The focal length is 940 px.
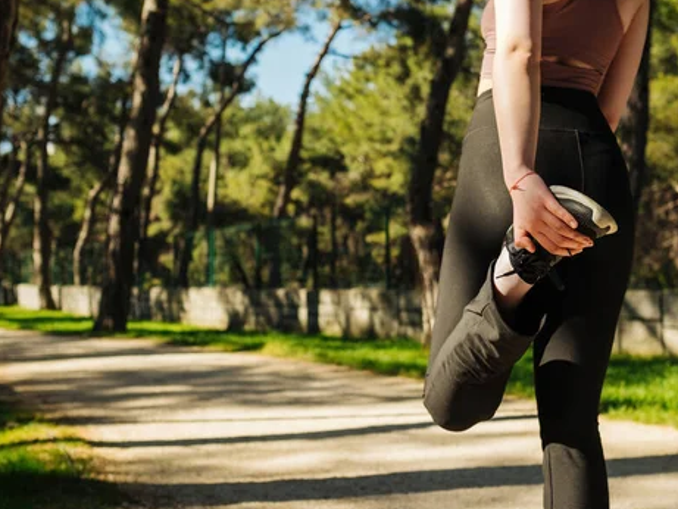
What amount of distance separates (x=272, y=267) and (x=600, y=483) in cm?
1518

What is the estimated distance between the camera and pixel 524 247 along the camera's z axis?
172 cm

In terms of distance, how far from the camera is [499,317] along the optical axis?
1.80m

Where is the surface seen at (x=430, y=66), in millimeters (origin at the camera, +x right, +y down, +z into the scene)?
(2105, -4328, 21622)

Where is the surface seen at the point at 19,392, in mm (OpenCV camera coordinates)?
(-2798, 1206, 8347)

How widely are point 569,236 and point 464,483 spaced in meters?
2.98

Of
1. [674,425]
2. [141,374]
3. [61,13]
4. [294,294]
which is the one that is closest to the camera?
[674,425]

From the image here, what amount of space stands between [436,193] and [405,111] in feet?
9.05

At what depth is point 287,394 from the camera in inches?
306

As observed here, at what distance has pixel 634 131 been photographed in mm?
9746

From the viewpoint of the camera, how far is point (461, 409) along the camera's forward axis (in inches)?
78.9

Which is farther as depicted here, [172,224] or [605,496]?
[172,224]

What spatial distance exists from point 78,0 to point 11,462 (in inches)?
922

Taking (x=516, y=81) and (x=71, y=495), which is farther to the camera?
(x=71, y=495)

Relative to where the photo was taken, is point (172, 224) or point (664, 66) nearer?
point (664, 66)

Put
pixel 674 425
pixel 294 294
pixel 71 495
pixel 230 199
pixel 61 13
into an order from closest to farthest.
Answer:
pixel 71 495 < pixel 674 425 < pixel 294 294 < pixel 61 13 < pixel 230 199

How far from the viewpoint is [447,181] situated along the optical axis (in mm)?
30081

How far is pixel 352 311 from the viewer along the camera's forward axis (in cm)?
1444

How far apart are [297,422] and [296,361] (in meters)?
4.16

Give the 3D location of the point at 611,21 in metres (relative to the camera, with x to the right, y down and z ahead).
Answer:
(0.59, -0.51, 2.03)

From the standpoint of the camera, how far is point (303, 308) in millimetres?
15687

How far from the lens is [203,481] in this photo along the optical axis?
468cm

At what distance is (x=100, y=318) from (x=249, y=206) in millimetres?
26182
